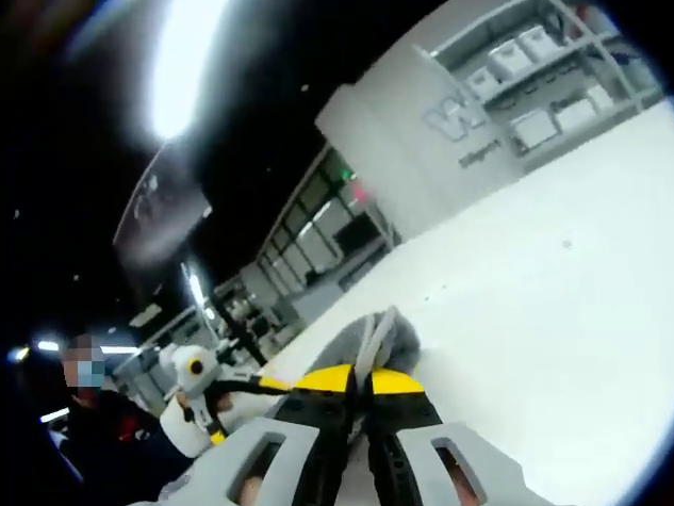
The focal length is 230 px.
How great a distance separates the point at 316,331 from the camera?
23.34 inches

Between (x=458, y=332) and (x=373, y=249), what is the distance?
2.431m

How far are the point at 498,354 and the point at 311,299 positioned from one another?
236.7 centimetres

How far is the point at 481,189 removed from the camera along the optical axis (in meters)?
1.971

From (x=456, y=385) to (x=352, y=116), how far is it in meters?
2.901

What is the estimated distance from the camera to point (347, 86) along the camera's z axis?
7.489 ft

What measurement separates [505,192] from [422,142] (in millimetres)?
1931

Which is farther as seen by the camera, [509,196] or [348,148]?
[348,148]

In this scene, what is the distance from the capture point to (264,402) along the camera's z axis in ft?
1.120

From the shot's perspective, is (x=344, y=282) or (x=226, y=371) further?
(x=344, y=282)

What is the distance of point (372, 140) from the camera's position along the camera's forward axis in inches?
95.57

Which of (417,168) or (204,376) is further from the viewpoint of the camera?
(417,168)

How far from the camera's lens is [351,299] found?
0.676 metres

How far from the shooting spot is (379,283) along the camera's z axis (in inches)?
25.04

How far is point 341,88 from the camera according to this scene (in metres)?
2.340

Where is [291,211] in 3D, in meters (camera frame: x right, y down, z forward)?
(-0.989, -0.895, 4.753)

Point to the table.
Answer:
[552, 307]

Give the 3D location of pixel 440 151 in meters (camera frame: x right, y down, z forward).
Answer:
(1.088, -1.106, 2.077)
